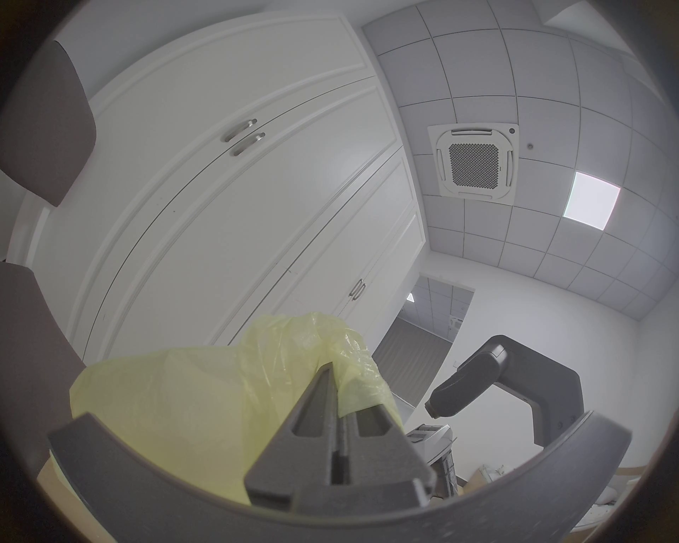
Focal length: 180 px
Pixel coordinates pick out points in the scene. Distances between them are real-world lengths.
Pixel [454, 314] and pixel [343, 159] sit about 483.8 centimeters from each other.
Between pixel [408, 365] and pixel [428, 266], the distance is 465.0 centimeters.
As the crow flies, pixel [250, 229] to pixel [371, 265] is 63.4 centimeters.
